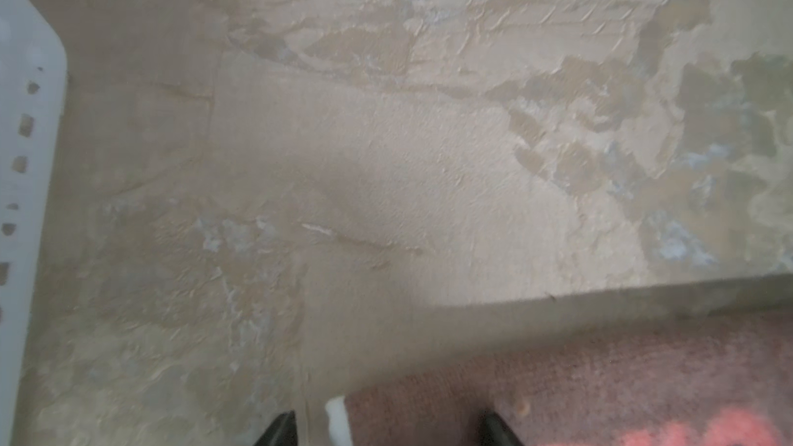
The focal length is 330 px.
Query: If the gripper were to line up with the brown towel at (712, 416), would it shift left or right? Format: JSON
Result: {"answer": "right"}
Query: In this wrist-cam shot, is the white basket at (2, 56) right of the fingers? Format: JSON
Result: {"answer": false}
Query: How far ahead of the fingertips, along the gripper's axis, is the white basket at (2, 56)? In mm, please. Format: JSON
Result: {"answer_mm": 39}
